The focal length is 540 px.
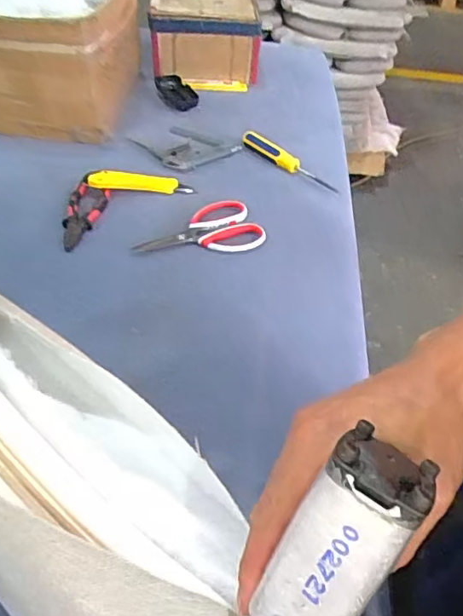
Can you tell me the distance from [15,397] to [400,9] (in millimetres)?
1967

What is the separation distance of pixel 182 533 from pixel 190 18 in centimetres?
101.8

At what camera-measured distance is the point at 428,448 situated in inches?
9.56

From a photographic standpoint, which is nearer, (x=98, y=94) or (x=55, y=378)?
(x=55, y=378)

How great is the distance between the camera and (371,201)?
216.5 centimetres

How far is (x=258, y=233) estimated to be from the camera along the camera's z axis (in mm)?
782

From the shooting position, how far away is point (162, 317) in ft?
2.146

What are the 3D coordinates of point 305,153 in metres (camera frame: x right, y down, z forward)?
(0.133, -0.274, 0.962)

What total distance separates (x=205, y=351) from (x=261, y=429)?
0.119m

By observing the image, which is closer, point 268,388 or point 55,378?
point 55,378

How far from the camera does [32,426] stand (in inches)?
12.62

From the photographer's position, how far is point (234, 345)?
646 mm

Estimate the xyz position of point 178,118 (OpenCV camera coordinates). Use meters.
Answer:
(-0.097, -0.351, 1.018)

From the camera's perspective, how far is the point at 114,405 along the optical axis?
1.186 feet

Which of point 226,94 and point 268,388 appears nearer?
point 268,388

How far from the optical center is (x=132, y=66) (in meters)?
0.991

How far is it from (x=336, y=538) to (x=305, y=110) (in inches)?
39.23

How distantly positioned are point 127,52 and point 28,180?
30.0 centimetres

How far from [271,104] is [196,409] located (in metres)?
0.723

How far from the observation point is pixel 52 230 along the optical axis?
77.0 cm

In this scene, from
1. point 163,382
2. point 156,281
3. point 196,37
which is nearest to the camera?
point 163,382

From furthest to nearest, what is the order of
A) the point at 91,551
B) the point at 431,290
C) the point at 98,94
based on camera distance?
the point at 431,290, the point at 98,94, the point at 91,551

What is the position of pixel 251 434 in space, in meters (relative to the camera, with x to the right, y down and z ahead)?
(0.022, 0.131, 0.558)
